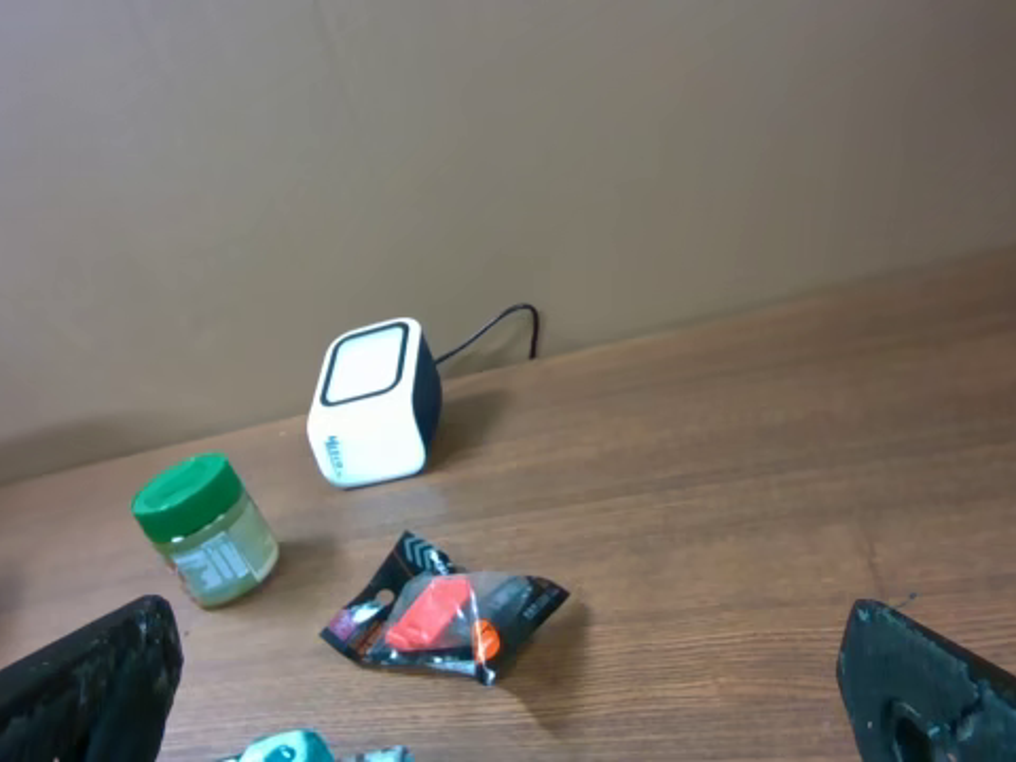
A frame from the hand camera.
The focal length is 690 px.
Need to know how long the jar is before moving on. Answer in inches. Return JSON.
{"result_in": 3.9}

